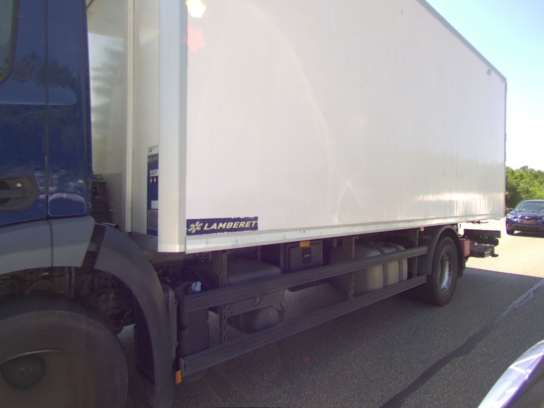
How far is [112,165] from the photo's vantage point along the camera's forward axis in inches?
73.7

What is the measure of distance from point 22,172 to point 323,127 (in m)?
2.23

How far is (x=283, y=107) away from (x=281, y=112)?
0.04m

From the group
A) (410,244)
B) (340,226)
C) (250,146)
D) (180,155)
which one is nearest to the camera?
(180,155)

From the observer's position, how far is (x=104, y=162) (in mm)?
1782

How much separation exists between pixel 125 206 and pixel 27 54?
47.9 inches

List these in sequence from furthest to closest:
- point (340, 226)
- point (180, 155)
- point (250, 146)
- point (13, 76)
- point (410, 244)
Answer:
point (410, 244) > point (340, 226) > point (250, 146) > point (180, 155) > point (13, 76)

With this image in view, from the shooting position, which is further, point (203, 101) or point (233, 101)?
point (233, 101)

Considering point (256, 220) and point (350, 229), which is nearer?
point (256, 220)

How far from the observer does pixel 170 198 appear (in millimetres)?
2095

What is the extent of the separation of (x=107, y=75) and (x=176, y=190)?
0.76 metres

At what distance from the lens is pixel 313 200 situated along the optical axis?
2883mm

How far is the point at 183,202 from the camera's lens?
6.63ft

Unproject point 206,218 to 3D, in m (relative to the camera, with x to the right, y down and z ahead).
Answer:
(-0.41, 0.09, 2.09)

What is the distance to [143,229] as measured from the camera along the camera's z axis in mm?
2353

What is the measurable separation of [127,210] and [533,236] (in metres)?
18.3

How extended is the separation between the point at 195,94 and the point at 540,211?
1912cm

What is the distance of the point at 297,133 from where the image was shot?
8.94 feet

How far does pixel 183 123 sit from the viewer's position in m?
2.02

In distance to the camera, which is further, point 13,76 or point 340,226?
point 340,226

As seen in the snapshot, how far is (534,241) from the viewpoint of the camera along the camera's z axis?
13555 millimetres

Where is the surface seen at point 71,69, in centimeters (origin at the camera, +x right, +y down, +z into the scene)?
(-103, -66, 165)

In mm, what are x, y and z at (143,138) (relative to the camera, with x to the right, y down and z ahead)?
(-925, -454, 2365)
